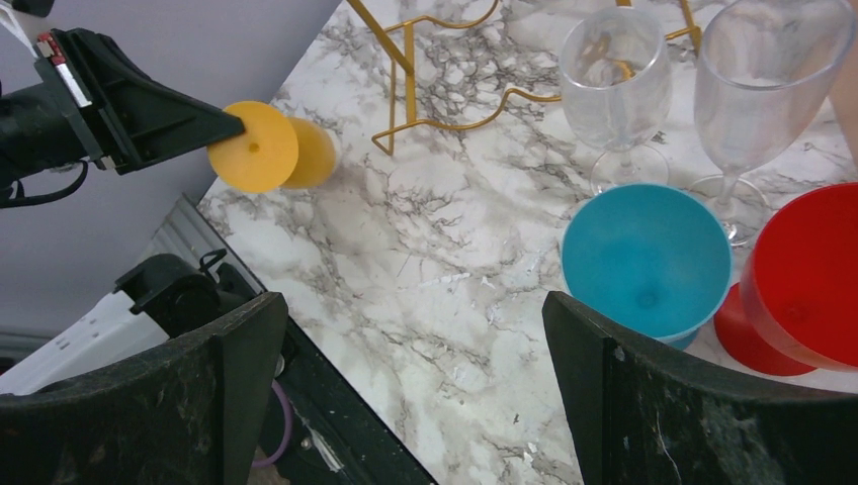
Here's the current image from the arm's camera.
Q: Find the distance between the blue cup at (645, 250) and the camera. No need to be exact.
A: 29cm
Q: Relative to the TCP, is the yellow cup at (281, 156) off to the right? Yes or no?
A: No
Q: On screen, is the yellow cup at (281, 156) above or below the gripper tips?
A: Above
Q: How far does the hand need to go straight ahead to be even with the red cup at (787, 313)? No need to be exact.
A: 2cm
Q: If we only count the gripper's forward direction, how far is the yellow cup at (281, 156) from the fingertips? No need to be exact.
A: 21cm
